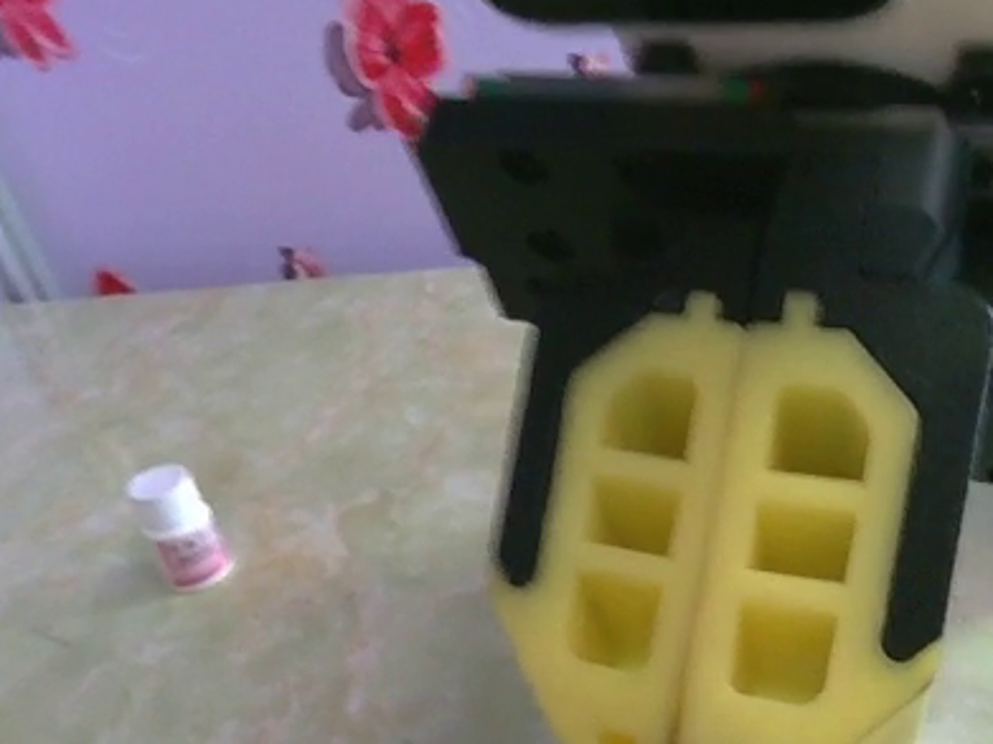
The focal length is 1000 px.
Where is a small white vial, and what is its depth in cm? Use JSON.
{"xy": [173, 514], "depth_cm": 41.7}
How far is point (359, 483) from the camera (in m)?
0.487
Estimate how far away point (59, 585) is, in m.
0.458
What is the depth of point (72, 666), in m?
0.411
